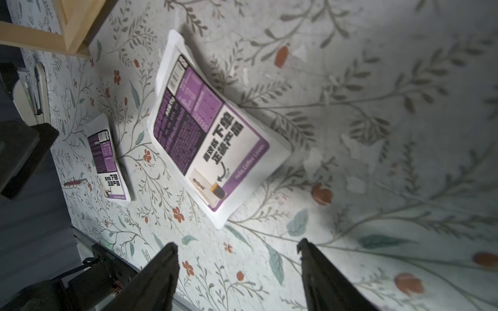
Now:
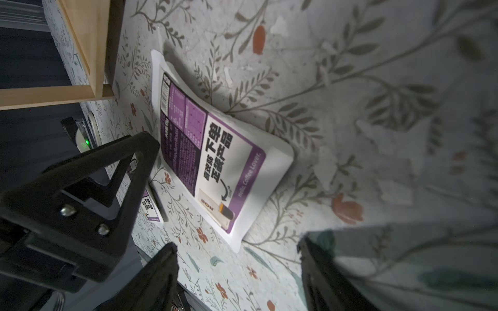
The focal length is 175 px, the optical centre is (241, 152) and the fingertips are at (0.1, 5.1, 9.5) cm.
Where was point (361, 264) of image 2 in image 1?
[324, 234]
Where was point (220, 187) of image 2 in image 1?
[218, 168]
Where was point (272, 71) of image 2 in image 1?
[287, 83]
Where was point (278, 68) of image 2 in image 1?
[292, 82]
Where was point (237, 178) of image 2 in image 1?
[239, 163]
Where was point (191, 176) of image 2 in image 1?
[187, 156]
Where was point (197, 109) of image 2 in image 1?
[214, 97]
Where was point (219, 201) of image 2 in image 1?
[214, 181]
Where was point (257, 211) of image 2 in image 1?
[249, 193]
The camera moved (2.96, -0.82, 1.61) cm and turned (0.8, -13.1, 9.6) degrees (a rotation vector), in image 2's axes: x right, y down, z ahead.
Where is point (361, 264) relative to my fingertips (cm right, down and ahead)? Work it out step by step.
Same point in image 1: (324, 234)
Lens distortion: small
With the camera's turn undone = (324, 234) rotated by (-0.8, 13.1, -9.6) degrees = (397, 230)
Shift in x = 397 - 361 = 36 px
Pixels from centre = 397 - 241 = 156 px
Depth = (focal length * move right - pixels from centre * move ahead) / shift = (175 * 2.96 - 156 * 1.61) / 36 = (518 - 251.16) / 36 = 266.84 / 36 = 7.4 cm
Right of the camera ~ 5.1 cm
Down from the camera ~ 4.5 cm
From the fingertips = (right, down, depth) - fingertips = (5.1, 4.5, 7.4) - (0.1, 5.1, 9.5) = (5.0, -0.6, -2.1) cm
If I closed now, would that point be between the fingertips? no
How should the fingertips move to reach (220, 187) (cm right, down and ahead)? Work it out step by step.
Same point in image 1: (218, 168)
Lens distortion: small
With the camera's turn undone = (218, 168) rotated by (-0.8, 13.1, -9.6) degrees = (261, 171)
Shift in x = 261 - 220 = 41 px
Pixels from centre = 261 - 241 = 20 px
Depth = (focal length * move right - pixels from centre * move ahead) / shift = (175 * 2.96 - 20 * 1.61) / 41 = (518 - 32.2) / 41 = 485.8 / 41 = 11.8 cm
Right of the camera ~ -1.5 cm
Down from the camera ~ 2.2 cm
From the fingertips = (right, down, depth) - fingertips = (-1.5, 2.2, 11.8) - (0.1, 5.1, 9.5) = (-1.6, -2.9, 2.3) cm
If I closed now, would that point be between the fingertips? no
